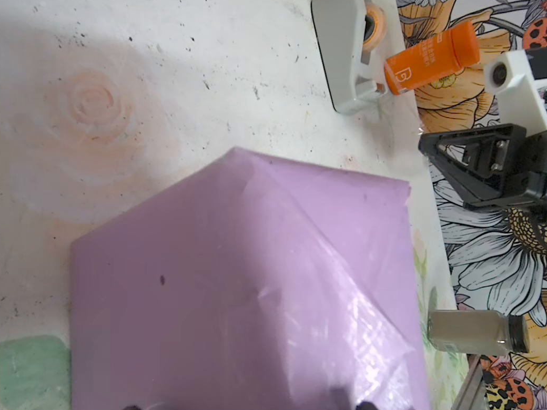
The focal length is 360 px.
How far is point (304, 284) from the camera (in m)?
0.08
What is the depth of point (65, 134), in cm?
17.8
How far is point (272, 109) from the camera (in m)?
0.31
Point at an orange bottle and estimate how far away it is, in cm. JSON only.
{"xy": [446, 53], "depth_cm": 46.0}
